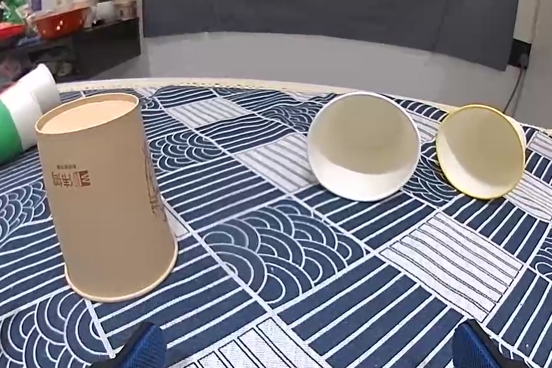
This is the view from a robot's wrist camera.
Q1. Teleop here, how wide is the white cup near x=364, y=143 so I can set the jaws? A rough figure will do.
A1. Roughly 75 millimetres.

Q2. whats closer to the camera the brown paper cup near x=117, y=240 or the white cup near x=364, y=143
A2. The brown paper cup, by the look of it.

